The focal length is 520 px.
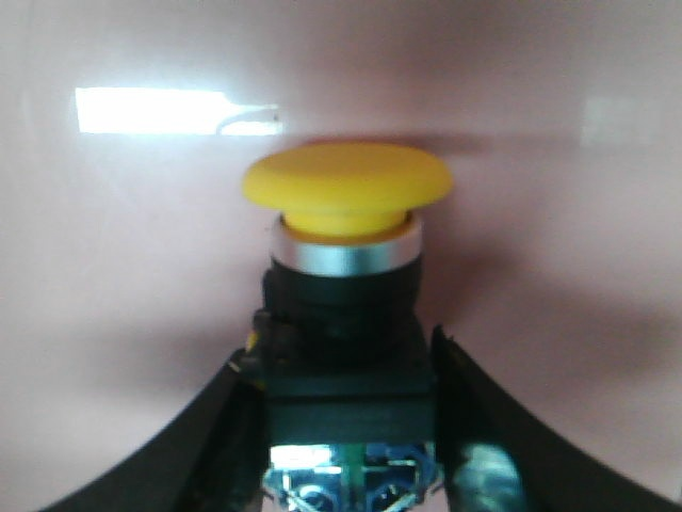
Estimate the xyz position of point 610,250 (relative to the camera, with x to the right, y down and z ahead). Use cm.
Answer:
(6.9, 0.2, 13.3)

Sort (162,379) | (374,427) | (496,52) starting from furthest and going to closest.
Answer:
(162,379)
(496,52)
(374,427)

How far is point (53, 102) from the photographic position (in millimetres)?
116

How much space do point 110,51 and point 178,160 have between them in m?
0.026

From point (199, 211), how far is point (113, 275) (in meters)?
0.027

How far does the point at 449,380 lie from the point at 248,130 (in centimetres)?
6.9

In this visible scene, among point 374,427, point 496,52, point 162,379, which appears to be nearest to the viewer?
point 374,427

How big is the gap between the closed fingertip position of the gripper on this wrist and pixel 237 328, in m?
0.036

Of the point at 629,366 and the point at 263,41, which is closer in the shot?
the point at 263,41

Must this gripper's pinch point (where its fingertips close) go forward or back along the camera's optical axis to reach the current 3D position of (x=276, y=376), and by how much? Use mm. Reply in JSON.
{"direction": "back", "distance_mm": 22}

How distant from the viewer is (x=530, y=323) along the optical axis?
139mm

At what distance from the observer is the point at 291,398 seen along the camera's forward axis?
95 millimetres

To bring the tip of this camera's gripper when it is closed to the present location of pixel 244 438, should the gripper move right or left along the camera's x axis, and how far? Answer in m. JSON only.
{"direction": "left", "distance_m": 0.019}

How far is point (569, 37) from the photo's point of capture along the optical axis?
11.7 cm

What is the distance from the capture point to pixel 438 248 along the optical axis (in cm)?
13.1

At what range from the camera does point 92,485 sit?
67 mm

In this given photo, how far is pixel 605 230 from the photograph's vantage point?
0.432ft

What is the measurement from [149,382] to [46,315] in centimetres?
3.0

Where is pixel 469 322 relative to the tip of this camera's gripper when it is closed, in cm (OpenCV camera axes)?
(3.1, -1.1, 2.1)

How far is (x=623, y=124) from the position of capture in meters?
0.124

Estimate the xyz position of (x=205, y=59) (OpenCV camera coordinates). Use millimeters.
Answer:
(-29, -40, 115)

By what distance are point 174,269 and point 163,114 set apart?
37 mm

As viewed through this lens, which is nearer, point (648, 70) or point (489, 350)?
point (648, 70)

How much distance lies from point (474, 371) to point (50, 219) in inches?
3.97

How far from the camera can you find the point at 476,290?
135mm

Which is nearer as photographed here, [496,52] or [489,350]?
[496,52]

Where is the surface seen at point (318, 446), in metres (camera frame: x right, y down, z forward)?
(-0.004, 0.038, 0.099)
